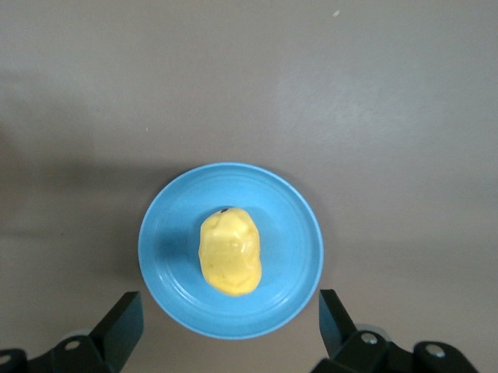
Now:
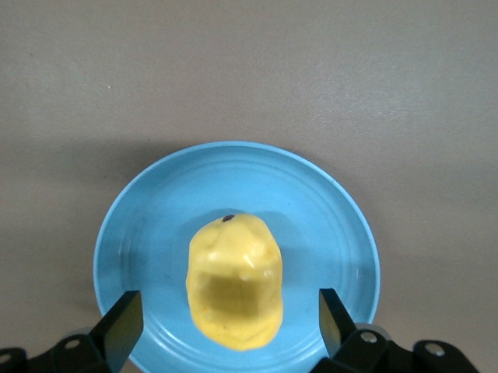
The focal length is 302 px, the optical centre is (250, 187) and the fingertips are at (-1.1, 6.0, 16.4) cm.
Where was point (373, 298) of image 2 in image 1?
[319, 261]
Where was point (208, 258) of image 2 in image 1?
[212, 234]
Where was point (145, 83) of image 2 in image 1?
[169, 124]
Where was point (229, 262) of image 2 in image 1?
[225, 236]
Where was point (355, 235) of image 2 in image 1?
[306, 221]
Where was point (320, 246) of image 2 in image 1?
[285, 229]
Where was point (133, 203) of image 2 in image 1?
[163, 204]
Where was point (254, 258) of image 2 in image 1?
[240, 233]
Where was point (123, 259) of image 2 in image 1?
[156, 241]
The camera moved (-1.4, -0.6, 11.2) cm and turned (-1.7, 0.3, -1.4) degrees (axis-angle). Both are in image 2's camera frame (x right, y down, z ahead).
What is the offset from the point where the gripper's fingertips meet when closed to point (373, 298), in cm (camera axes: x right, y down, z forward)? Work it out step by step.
Same point in image 1: (319, 261)
Lens distortion: small
With the camera's turn undone = (319, 261) rotated by (1.7, -0.3, 1.4) degrees = (315, 253)
Parallax in x = 315 − 373 = -58 px
Pixels from centre = 315 − 250 = 65 px
Depth = (focal length × move right − pixels from centre × move ahead) ÷ parallax = (302 × (-1.4) − 65 × 11.2) ÷ (-58) = (-422.8 − 728) ÷ (-58) = -1150.8 ÷ (-58) = 19.8 cm
Right of the camera = (x − centre x) × depth ÷ focal length = (373 − 250) × 19.8 ÷ 302 = 8.1 cm
Down from the camera = (y − centre y) × depth ÷ focal length = (298 − 187) × 19.8 ÷ 302 = 7.3 cm
From the fingertips = (right, down, depth) − fingertips = (8.1, 7.3, 19.8) − (-1.1, 6.0, 16.4) = (9.2, 1.3, 3.4) cm
Between the fingers? no
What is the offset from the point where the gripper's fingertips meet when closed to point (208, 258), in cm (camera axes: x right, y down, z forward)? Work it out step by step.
Same point in image 1: (212, 234)
Lens distortion: small
With the camera's turn undone = (212, 234) rotated by (1.7, -0.3, 1.4) degrees = (210, 224)
Parallax in y = 224 − 258 = -34 px
Pixels from centre = 224 − 187 = 37 px
Depth = (focal length × move down − pixels from centre × move ahead) ÷ parallax = (302 × (-0.6) − 37 × 11.2) ÷ (-34) = (-181.2 − 414.4) ÷ (-34) = -595.6 ÷ (-34) = 17.5 cm
Right of the camera = (x − centre x) × depth ÷ focal length = (208 − 250) × 17.5 ÷ 302 = -2.4 cm
Down from the camera = (y − centre y) × depth ÷ focal length = (258 − 187) × 17.5 ÷ 302 = 4.1 cm
From the fingertips = (right, down, depth) − fingertips = (-2.4, 4.1, 17.5) − (-1.1, 6.0, 16.4) = (-1.3, -1.9, 1.1) cm
Between the fingers? maybe
